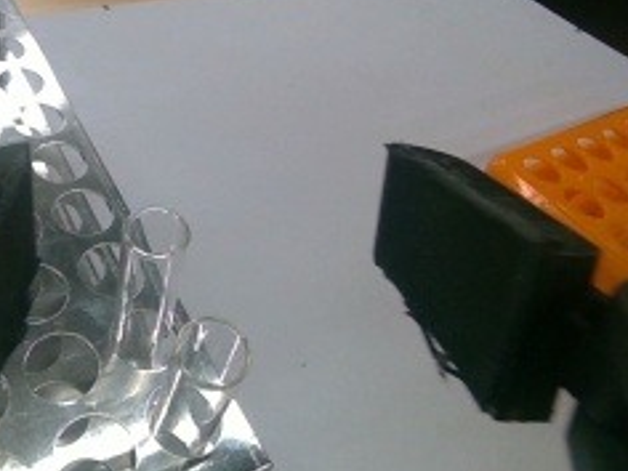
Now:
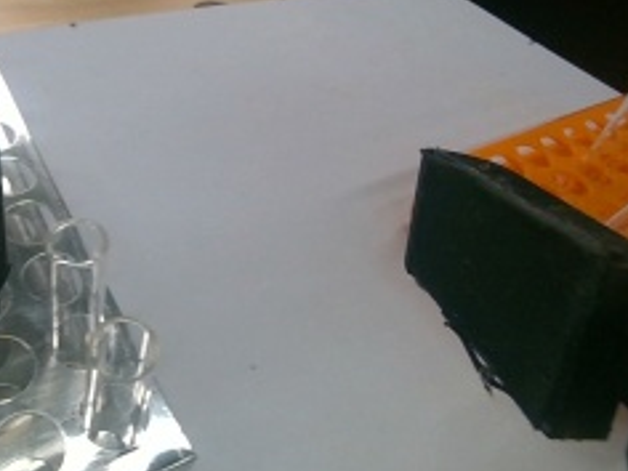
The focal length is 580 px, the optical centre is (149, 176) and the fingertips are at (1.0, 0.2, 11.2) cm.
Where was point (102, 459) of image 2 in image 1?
[172, 466]
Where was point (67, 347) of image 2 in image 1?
[128, 343]
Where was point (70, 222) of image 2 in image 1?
[128, 212]
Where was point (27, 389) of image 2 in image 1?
[92, 391]
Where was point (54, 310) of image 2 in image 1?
[123, 306]
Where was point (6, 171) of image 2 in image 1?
[53, 160]
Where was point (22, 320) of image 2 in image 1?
[82, 315]
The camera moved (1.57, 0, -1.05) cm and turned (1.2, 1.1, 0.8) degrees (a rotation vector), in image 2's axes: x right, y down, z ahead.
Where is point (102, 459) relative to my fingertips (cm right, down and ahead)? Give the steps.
In image 1: (172, 466)
Lens distortion: small
Corrected for the turn = (172, 466) rotated by (-1.2, -1.1, -0.8) degrees = (165, 481)
Shift in x = 165 − 102 = 63 px
Pixels from centre = 165 − 149 = 16 px
Depth = (focal length × move right − pixels from centre × move ahead) / shift = (580 × 1.57 − 16 × (-1.05)) / 63 = (910.6 − (-16.8)) / 63 = 927.4 / 63 = 14.7 cm
Right of the camera = (x − centre x) × depth / focal length = (102 − 149) × 14.7 / 580 = -1.2 cm
Down from the camera = (y − centre y) × depth / focal length = (459 − 176) × 14.7 / 580 = 7.2 cm
From the fingertips = (right, down, depth) − fingertips = (-1.2, 7.2, 14.7) − (1.0, 0.2, 11.2) = (-2.2, 7.0, 3.5) cm
Is that point where the fingertips would close? no
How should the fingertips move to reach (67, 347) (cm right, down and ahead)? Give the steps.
In image 1: (128, 343)
Lens distortion: small
Corrected for the turn = (128, 343) rotated by (-1.2, -1.1, -0.8) degrees = (119, 357)
Shift in x = 119 − 67 = 52 px
Pixels from centre = 119 − 149 = -30 px
Depth = (focal length × move right − pixels from centre × move ahead) / shift = (580 × 1.57 − (-30) × (-1.05)) / 52 = (910.6 − 31.5) / 52 = 879.1 / 52 = 16.9 cm
Right of the camera = (x − centre x) × depth / focal length = (67 − 149) × 16.9 / 580 = -2.4 cm
Down from the camera = (y − centre y) × depth / focal length = (347 − 176) × 16.9 / 580 = 5.0 cm
From the fingertips = (right, down, depth) − fingertips = (-2.4, 5.0, 16.9) − (1.0, 0.2, 11.2) = (-3.4, 4.8, 5.7) cm
Is that point where the fingertips would close? no
